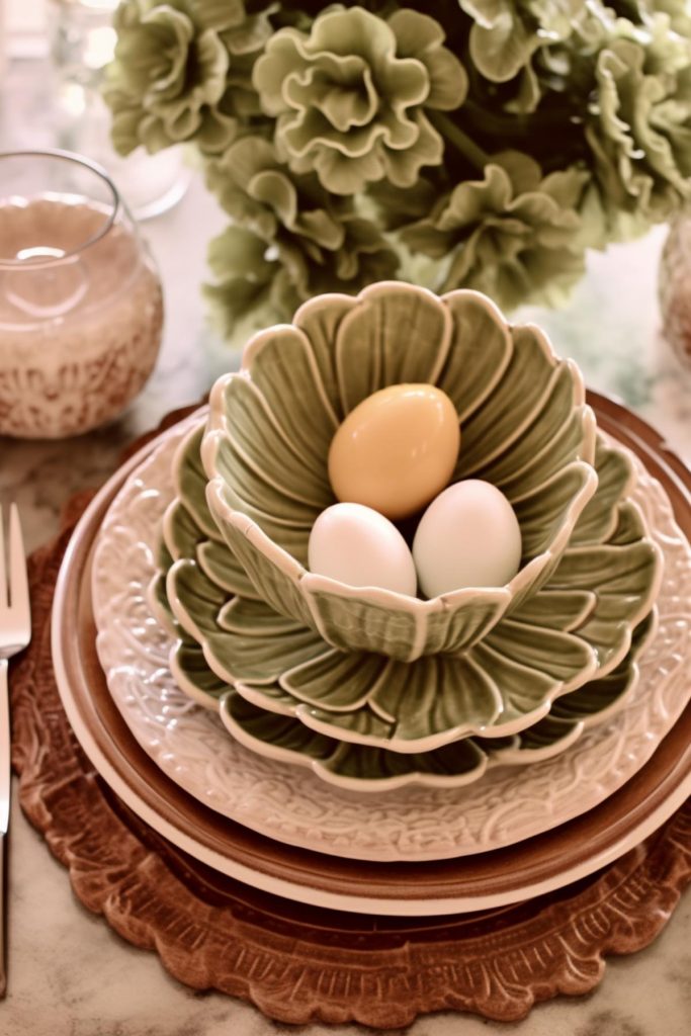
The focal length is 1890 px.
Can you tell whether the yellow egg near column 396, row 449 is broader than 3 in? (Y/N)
N
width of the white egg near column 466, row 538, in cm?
4.1 cm
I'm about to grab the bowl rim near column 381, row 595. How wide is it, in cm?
13.7 cm
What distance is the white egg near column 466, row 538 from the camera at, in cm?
69.9 cm
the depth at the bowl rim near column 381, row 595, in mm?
649 mm
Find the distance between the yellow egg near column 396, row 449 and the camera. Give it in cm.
72.9 cm
